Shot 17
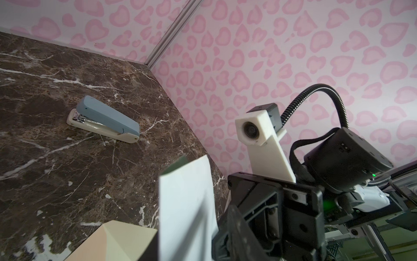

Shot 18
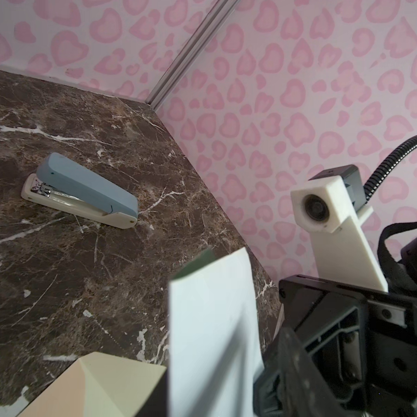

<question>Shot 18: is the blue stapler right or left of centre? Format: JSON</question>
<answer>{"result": "left"}</answer>
